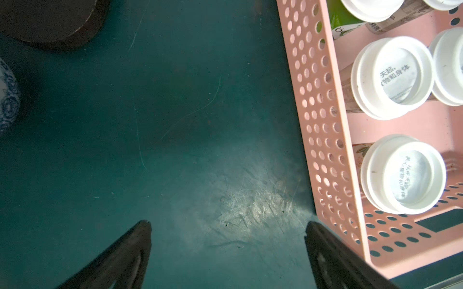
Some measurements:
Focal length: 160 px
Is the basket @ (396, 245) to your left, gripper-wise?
no
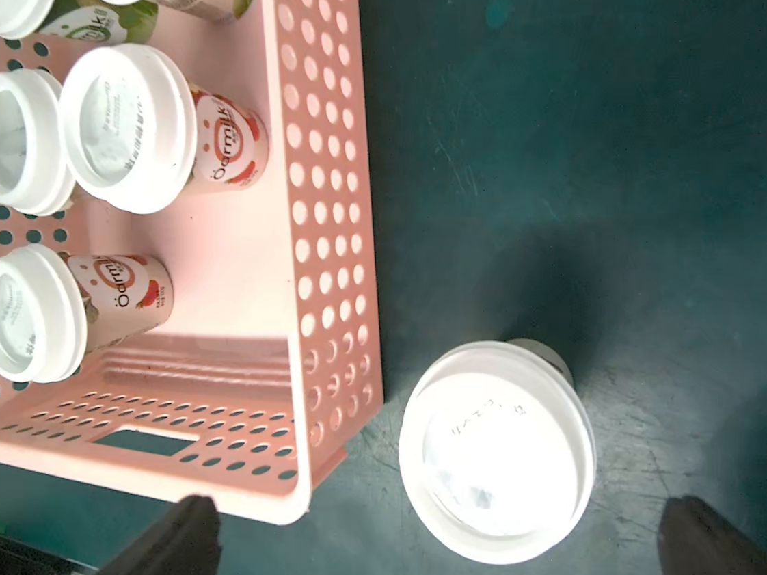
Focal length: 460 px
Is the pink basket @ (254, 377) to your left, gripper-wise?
yes
